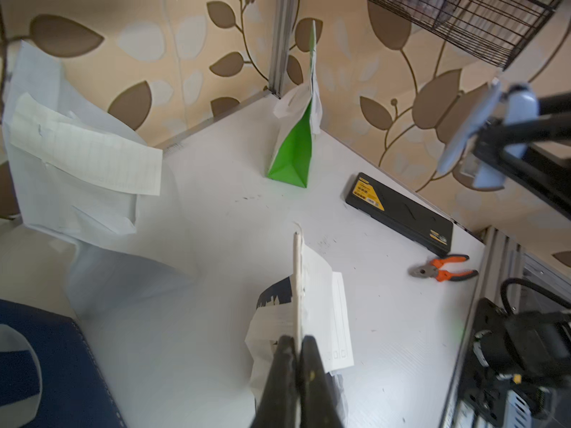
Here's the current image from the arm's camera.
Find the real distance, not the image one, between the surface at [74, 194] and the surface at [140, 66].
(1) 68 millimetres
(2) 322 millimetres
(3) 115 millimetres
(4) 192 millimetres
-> 2
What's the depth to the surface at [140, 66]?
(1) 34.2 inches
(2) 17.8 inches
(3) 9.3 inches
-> 2
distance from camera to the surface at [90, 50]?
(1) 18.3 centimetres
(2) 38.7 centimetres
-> 2
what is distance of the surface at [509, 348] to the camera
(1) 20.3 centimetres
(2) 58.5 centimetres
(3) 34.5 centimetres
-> 3
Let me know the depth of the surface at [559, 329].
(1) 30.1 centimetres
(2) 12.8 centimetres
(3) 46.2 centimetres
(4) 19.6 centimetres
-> 1
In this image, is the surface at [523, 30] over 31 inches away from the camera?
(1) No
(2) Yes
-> 1
